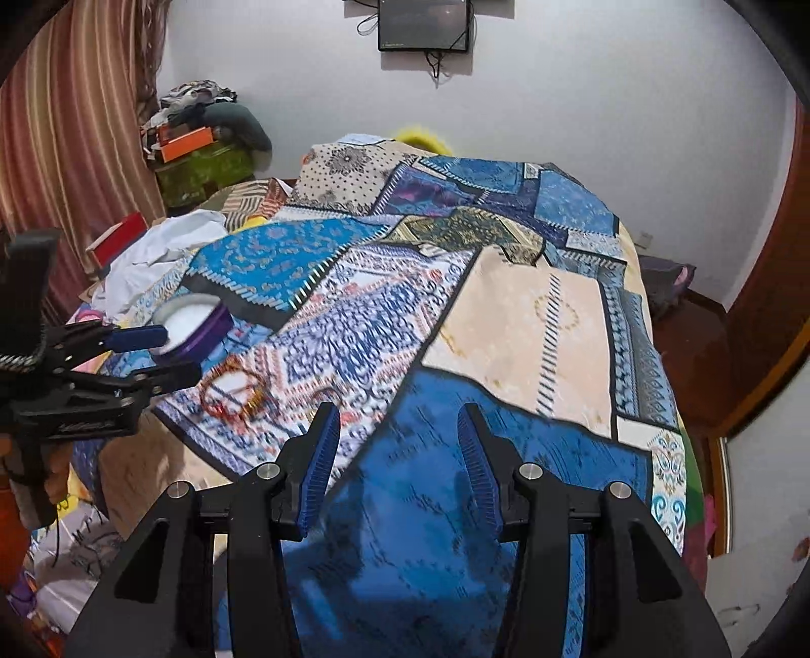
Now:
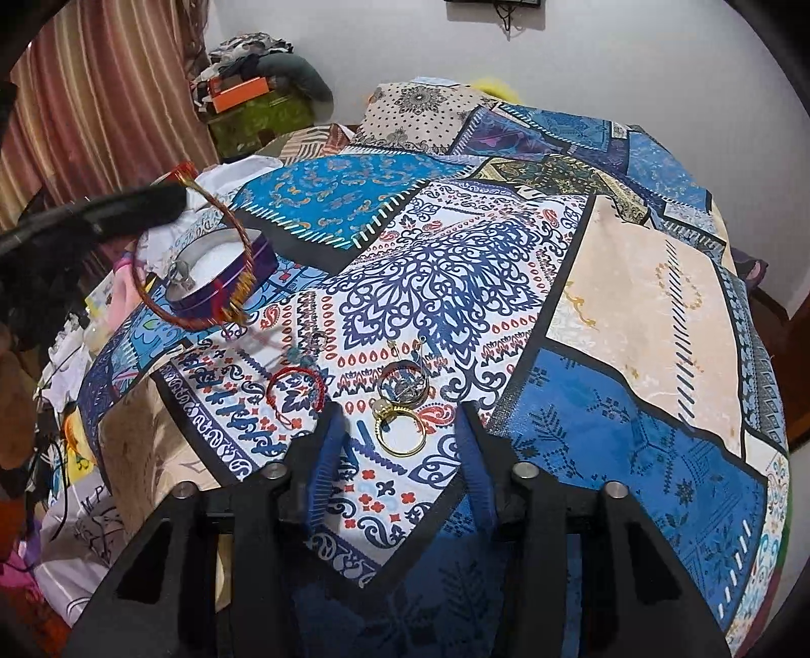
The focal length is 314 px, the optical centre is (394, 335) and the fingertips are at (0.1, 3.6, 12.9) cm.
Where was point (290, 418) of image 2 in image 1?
[256, 428]
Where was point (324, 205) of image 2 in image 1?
[266, 272]
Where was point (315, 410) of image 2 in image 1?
[273, 422]
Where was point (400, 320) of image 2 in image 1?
[322, 362]
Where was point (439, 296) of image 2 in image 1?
[348, 345]
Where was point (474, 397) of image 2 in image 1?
[371, 404]
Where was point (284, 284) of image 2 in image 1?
[240, 340]
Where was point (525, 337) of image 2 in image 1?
[407, 366]
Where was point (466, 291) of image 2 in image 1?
[365, 340]
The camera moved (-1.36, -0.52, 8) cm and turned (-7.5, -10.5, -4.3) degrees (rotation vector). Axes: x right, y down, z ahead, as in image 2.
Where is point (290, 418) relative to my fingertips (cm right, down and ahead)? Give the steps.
Same point in image 1: (256, 428)
Lens distortion: too large to triangulate
Depth by eye ≈ 12.1 cm
Right of the camera ≈ -4.3 cm
Down from the camera ≈ 3.4 cm
From the fingertips = (right, down, depth) - fingertips = (-4.3, 3.4, 12.1) - (0.1, 3.6, 12.9) = (-4.4, -0.2, -0.8) cm
Is that point where the fingertips would close? maybe
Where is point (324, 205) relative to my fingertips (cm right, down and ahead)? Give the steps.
Same point in image 1: (266, 272)
Lens distortion: too large to triangulate
Depth by eye ≈ 30.4 cm
Right of the camera ≈ -7.4 cm
Down from the camera ≈ -13.6 cm
From the fingertips = (right, down, depth) - fingertips = (-7.4, -13.6, 30.4) - (0.1, 3.6, 12.9) = (-7.5, -17.2, 17.5) cm
Is that point where the fingertips would close? no
